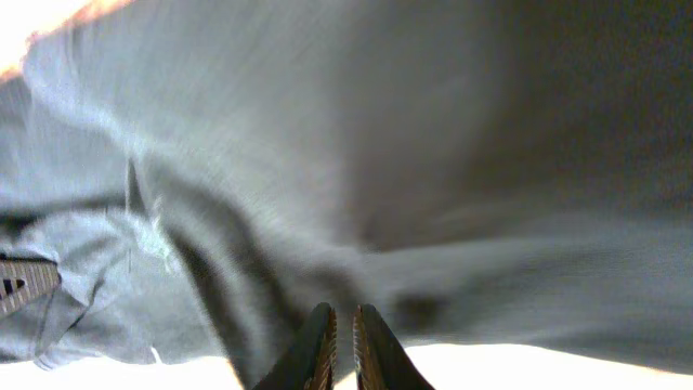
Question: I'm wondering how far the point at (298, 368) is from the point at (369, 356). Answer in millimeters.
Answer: 14 mm.

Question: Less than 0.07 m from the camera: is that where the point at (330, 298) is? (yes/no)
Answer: No.

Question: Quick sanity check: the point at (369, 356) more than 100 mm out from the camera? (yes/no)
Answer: No.

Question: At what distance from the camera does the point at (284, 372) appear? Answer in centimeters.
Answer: 5.9 cm.

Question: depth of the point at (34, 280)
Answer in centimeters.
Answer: 20.1 cm.

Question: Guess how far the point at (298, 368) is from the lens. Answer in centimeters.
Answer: 5.9 cm.

